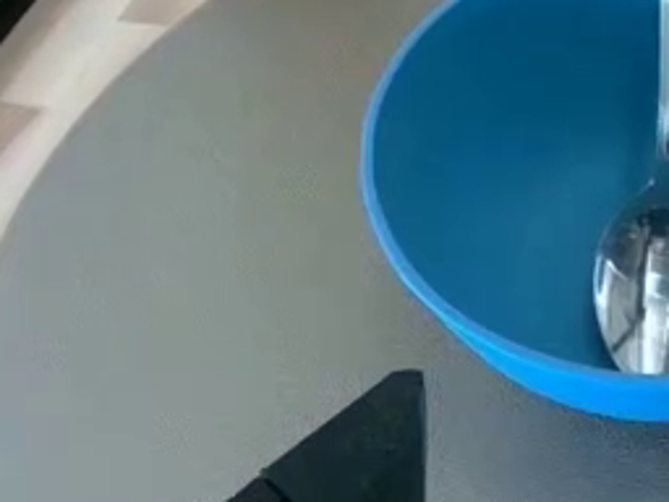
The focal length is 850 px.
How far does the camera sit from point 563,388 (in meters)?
0.18

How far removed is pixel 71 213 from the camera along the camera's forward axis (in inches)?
13.66

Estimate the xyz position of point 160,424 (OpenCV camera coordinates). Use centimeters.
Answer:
(-5.3, 5.5, 28.0)

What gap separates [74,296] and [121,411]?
5.5 centimetres

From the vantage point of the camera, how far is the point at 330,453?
0.08m

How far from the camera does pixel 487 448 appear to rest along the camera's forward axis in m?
0.24

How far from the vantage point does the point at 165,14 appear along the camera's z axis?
0.41 meters

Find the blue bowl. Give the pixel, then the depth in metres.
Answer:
[461, 152], 0.247 metres

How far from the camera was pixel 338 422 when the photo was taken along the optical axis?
90mm

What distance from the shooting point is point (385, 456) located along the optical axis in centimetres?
8.0

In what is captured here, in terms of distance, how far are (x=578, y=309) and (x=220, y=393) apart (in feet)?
0.38

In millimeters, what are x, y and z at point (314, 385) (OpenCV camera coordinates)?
(-5, 42, 271)

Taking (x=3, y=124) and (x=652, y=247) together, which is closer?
(x=652, y=247)

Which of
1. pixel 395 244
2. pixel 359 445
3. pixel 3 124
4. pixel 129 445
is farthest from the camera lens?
pixel 3 124

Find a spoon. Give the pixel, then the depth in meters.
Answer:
(667, 231), 0.228 meters

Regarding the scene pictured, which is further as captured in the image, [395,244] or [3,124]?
[3,124]

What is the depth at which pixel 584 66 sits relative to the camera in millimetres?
259

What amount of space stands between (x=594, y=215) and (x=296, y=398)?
0.361ft

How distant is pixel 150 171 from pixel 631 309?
201mm
